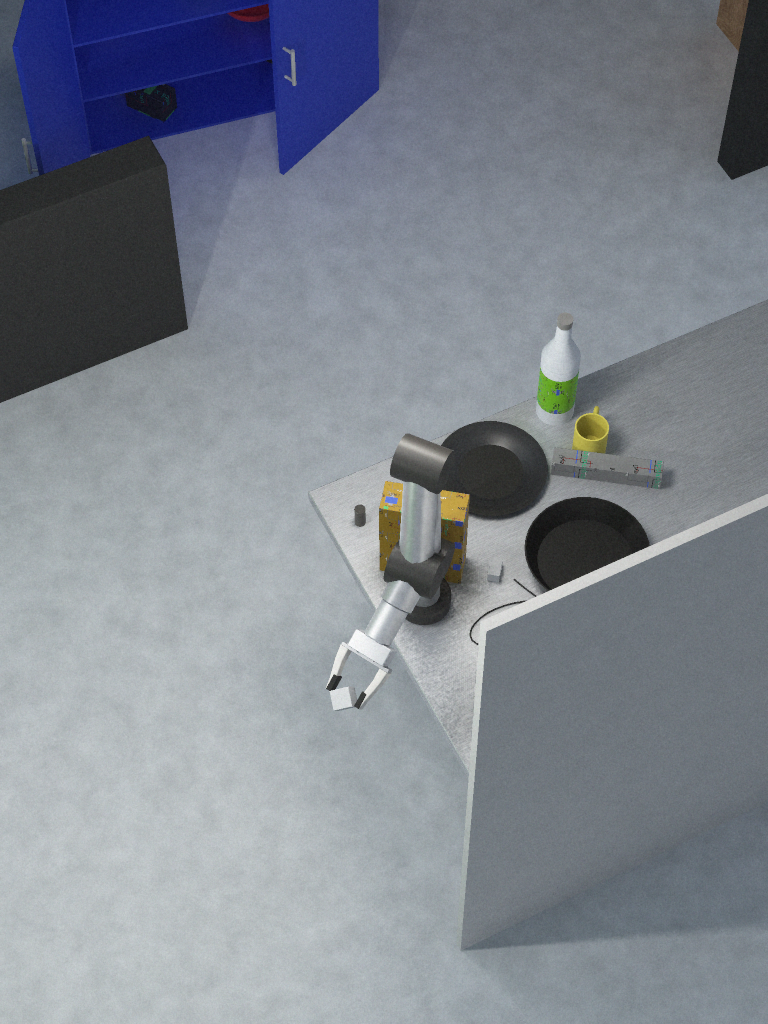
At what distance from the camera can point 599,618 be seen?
3464 millimetres

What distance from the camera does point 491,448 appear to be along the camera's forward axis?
13.763 feet

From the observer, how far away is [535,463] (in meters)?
4.166

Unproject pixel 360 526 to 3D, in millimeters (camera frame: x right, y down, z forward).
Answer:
(-46, 28, 4101)

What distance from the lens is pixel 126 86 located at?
18.148 feet

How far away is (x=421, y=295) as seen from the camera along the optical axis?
5.425 metres

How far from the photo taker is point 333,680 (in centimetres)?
367.1

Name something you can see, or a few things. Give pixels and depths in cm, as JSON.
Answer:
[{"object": "cylinder", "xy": [360, 515], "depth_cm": 406.7}, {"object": "pan", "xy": [580, 539], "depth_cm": 408.2}]

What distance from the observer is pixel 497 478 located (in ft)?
13.638

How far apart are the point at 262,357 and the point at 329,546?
1.917ft

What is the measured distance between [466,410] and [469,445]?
104.6 centimetres

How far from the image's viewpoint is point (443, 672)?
12.903ft

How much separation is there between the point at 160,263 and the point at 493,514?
1398mm

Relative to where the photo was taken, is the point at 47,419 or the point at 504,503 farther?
the point at 47,419

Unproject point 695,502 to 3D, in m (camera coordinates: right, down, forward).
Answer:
(0.609, -0.019, 4.131)

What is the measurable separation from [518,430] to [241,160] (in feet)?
5.858

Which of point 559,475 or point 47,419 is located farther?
point 47,419

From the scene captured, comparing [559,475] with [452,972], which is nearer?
[559,475]
